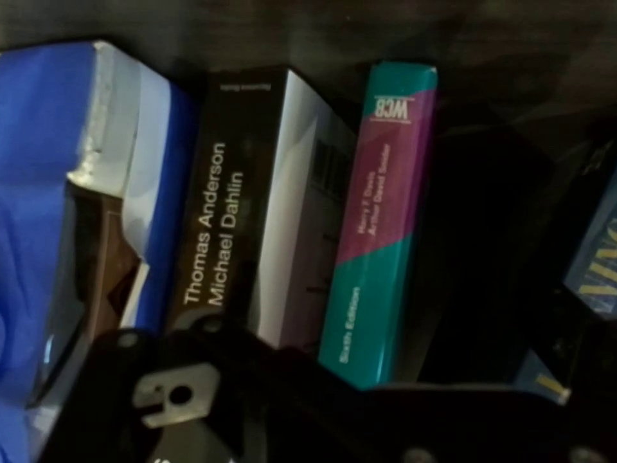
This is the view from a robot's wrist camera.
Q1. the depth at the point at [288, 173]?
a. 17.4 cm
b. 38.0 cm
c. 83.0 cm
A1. a. 17.4 cm

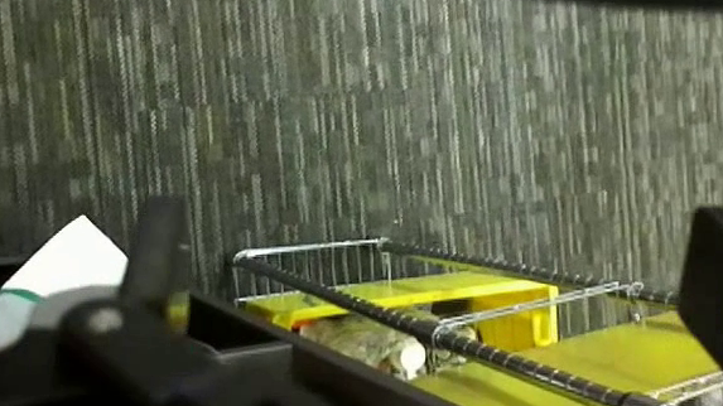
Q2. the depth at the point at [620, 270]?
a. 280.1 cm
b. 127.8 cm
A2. a. 280.1 cm

